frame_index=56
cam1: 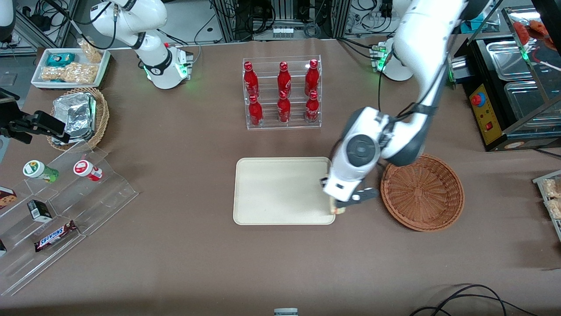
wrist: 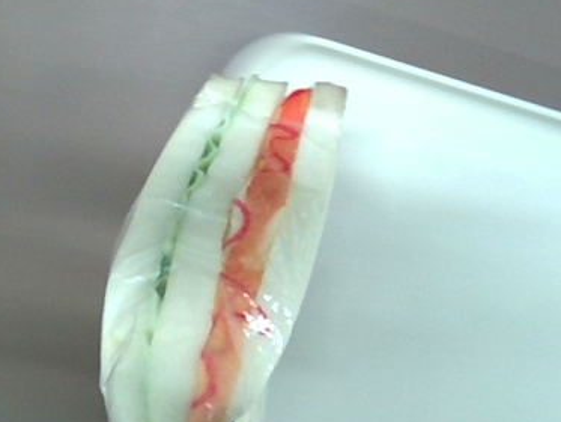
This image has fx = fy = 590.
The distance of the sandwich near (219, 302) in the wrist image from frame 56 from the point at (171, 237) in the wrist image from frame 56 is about 2cm.
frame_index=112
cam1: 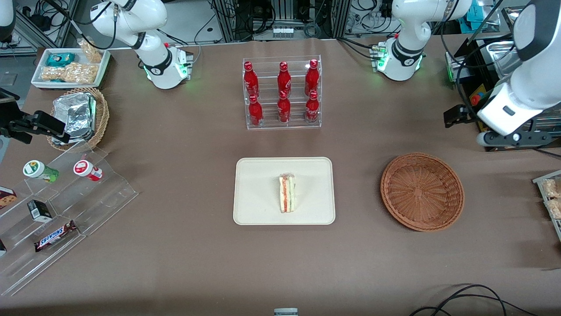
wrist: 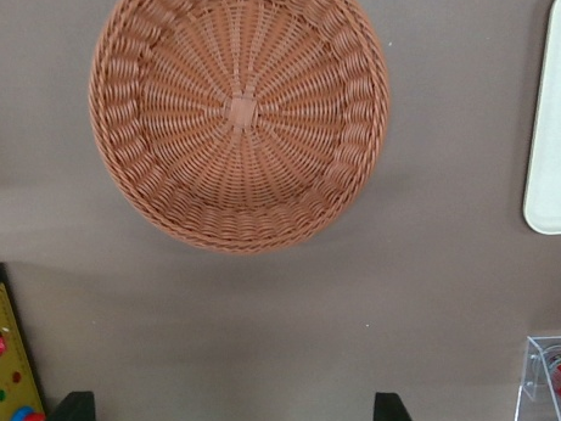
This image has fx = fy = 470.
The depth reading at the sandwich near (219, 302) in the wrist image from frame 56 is 13cm.
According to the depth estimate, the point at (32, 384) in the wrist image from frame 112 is 59cm from the camera.
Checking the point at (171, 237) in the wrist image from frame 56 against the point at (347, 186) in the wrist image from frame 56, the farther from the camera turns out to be the point at (347, 186) in the wrist image from frame 56.
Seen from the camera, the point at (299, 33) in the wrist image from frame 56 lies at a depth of 27cm.
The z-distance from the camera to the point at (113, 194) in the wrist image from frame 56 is 28cm.
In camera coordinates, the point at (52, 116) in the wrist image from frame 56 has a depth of 27cm.
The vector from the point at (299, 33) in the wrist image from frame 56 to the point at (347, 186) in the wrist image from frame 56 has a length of 7cm.
